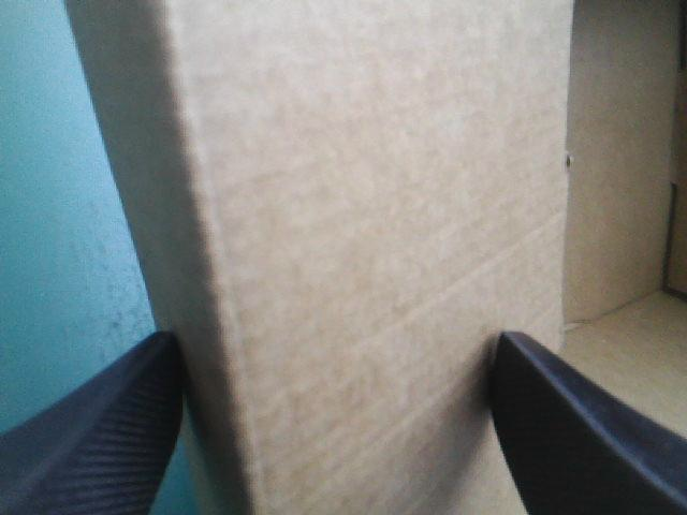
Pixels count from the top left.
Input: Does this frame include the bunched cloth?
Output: No.
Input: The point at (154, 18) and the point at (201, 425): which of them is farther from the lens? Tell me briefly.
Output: The point at (201, 425), I'd say.
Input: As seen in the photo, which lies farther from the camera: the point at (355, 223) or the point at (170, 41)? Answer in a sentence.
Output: The point at (355, 223), it's more distant.
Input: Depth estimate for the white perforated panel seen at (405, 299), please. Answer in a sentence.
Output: I don't see any white perforated panel in this image.
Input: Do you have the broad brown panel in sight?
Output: Yes.
